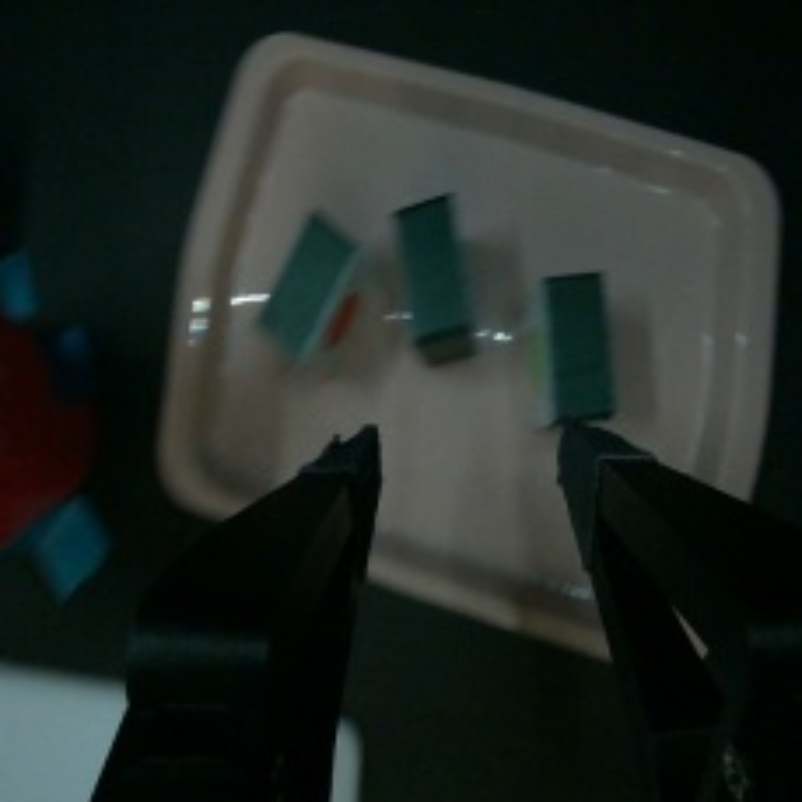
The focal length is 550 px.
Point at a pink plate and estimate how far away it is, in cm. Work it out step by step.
Pixel: (656, 232)
Edges: (182, 259), (762, 433)
Apparent span = sqrt((762 - 182)^2 + (433 - 259)^2) = 606 px
Physical span: about 26.5 cm
Depth = focal length * physical span / apparent span = 550 * 26.5 / 606 = 24.1 cm
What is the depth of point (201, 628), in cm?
7.2
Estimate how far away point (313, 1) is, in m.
0.272
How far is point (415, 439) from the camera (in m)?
0.245
